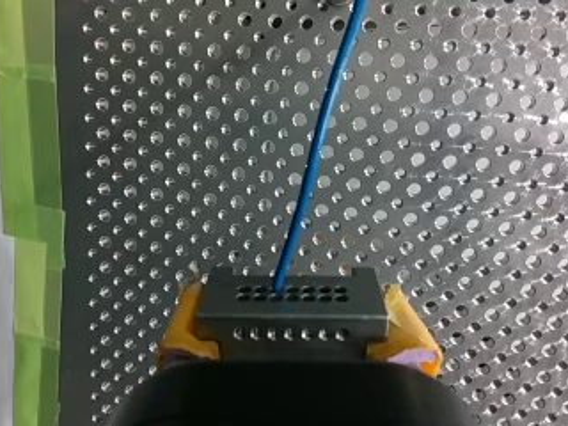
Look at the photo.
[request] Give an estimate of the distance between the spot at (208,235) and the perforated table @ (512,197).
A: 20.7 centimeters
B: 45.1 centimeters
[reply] A
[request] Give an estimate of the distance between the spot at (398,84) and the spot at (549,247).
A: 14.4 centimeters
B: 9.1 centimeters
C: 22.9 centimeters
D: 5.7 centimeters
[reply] A
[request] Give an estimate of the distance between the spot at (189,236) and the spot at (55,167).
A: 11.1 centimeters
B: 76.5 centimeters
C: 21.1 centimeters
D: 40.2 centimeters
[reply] A
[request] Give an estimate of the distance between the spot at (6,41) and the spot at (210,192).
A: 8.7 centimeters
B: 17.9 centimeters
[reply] B
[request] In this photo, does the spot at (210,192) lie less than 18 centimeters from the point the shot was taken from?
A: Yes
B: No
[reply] B
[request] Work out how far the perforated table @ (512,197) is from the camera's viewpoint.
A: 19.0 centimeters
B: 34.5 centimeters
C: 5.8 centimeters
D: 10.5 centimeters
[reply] B
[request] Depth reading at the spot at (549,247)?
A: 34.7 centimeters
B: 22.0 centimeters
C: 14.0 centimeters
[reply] A
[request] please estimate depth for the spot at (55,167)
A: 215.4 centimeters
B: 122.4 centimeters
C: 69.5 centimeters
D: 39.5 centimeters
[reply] D
